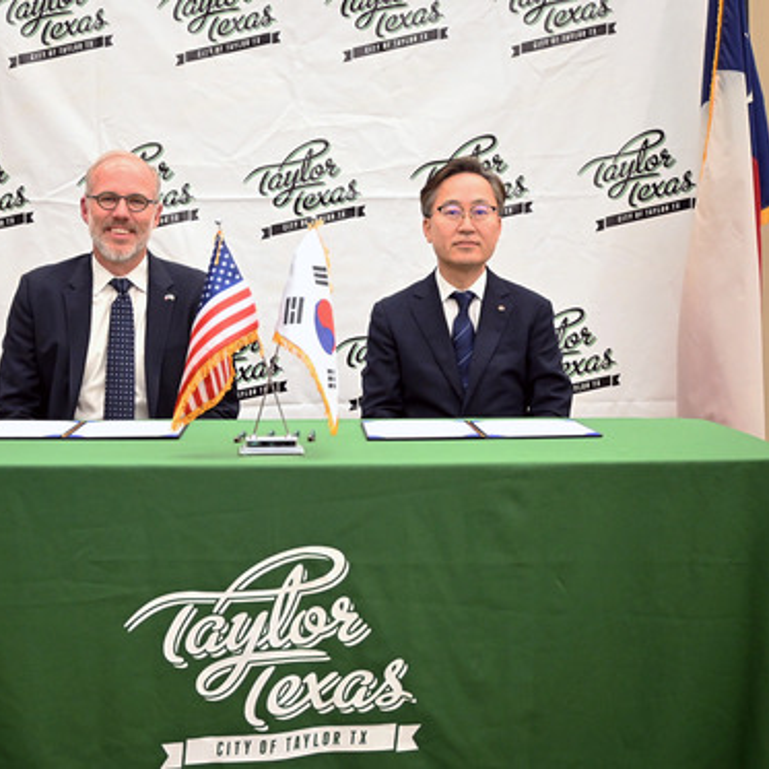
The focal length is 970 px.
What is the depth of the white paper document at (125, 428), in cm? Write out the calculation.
Edges: (72, 431), (183, 430)
Actual size: about 23.6 cm
Size in pixels = sqrt((183 - 72)^2 + (431 - 430)^2) = 111 px
Distance = focal length * actual size / size in pixels = 970 * 23.6 / 111 = 206.2 cm
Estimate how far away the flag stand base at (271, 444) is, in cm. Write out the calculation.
Edges: (239, 445), (302, 445)
Actual size: about 11.7 cm
Size in pixels = 302 - 239 = 63 px
Distance = focal length * actual size / size in pixels = 970 * 11.7 / 63 = 180.1 cm
